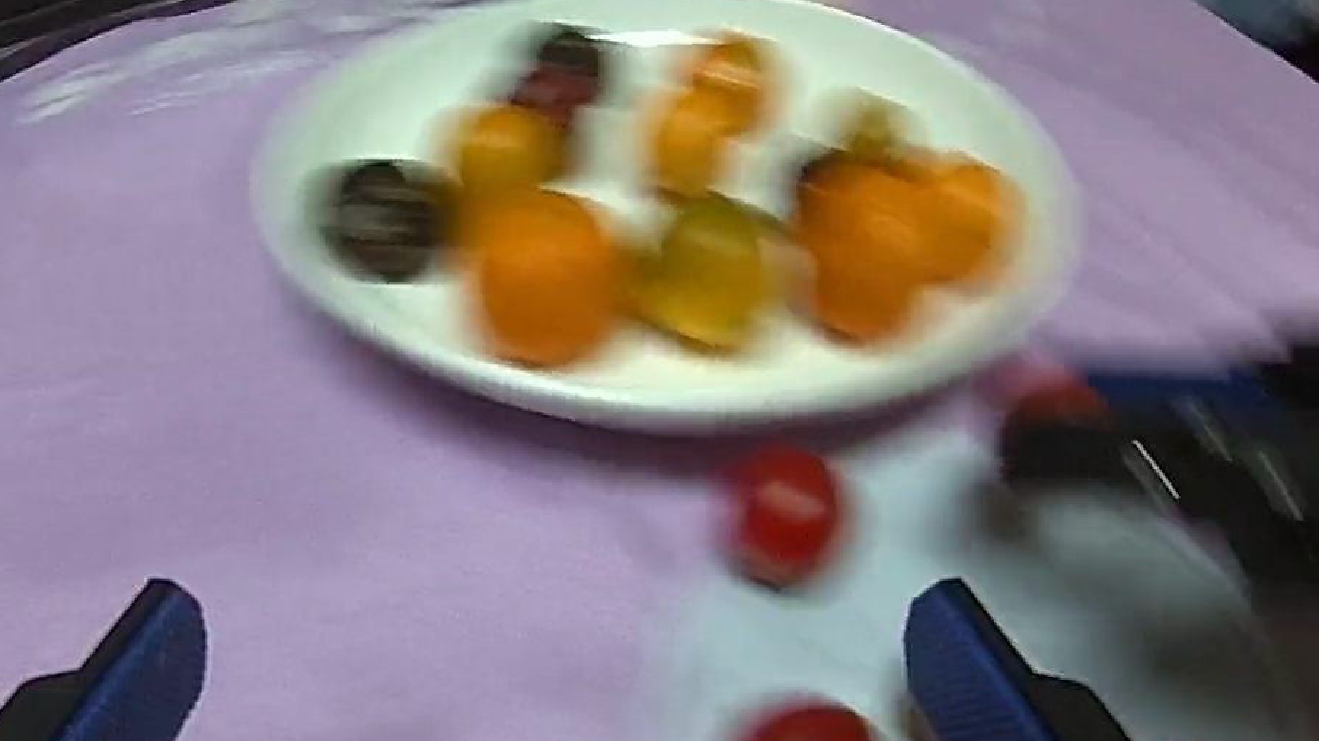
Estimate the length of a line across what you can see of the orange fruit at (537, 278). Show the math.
Physical size ~ 3.9 cm
Edges: (472, 278), (628, 278)
Size in pixels = 628 - 472 = 156 px
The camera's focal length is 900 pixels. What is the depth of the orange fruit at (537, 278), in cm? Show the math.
Depth = focal length * physical size / size in pixels = 900 * 3.9 / 156 = 22.5 cm
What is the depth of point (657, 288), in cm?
22.9
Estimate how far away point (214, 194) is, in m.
0.318
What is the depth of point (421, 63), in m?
0.341
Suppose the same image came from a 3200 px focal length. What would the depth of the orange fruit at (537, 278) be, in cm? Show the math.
Depth = focal length * physical size / size in pixels = 3200 * 3.9 / 156 = 80.0 cm
